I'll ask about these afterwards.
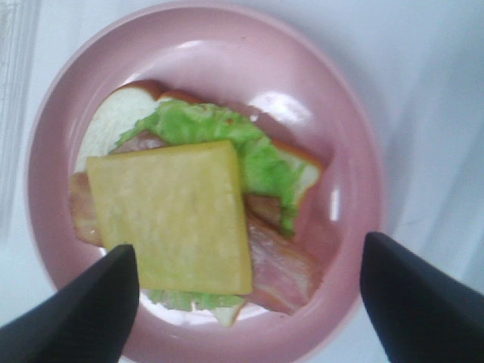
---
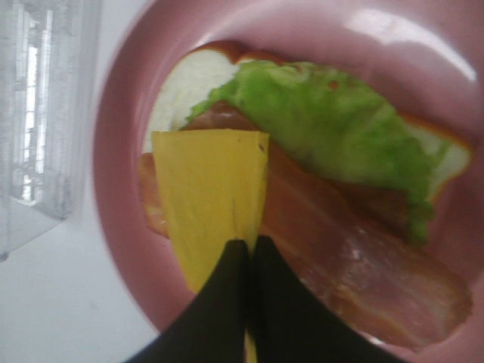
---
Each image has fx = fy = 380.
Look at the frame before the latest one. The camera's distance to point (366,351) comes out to 22.6 cm.
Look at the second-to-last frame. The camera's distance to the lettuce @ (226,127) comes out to 19.3 cm.
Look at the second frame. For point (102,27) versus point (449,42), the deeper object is point (102,27).
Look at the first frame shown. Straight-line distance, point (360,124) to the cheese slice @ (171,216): 10.5 cm.
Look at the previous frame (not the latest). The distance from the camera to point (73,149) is 23.4 cm.
